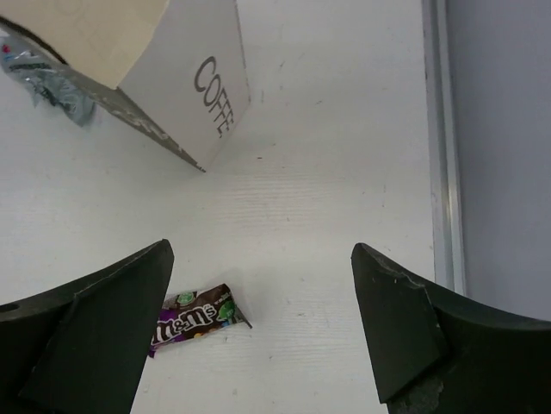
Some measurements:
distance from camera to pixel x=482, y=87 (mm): 368
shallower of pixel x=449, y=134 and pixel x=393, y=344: pixel x=393, y=344
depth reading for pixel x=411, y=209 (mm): 371
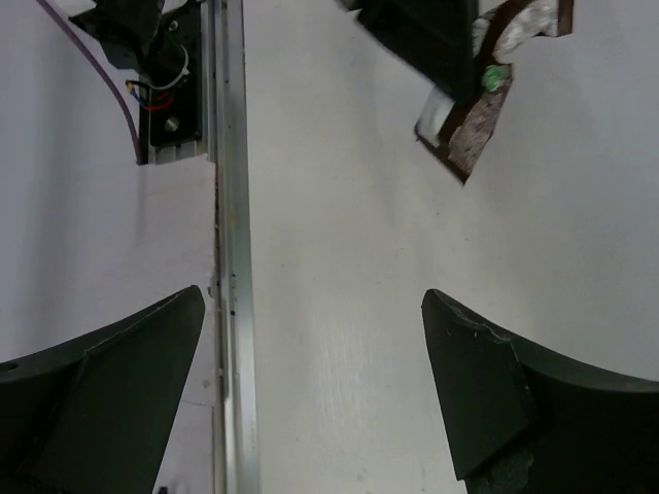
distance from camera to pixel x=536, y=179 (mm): 375
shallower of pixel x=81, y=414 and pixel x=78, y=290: pixel x=81, y=414
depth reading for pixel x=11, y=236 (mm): 555
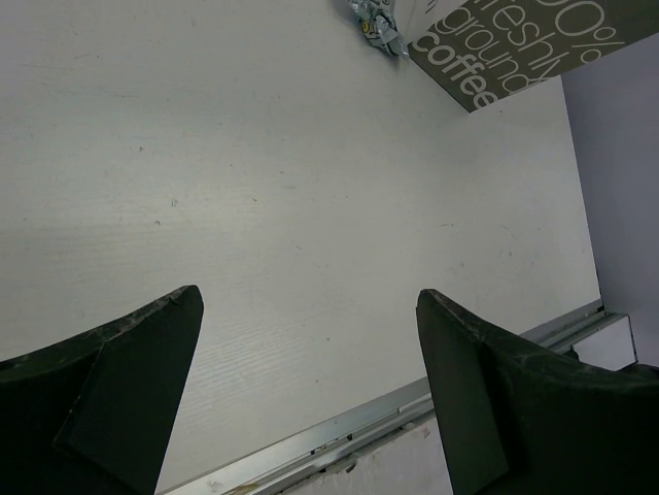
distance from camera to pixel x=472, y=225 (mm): 494
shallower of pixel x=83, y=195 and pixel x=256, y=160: pixel x=83, y=195
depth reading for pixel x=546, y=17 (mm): 371
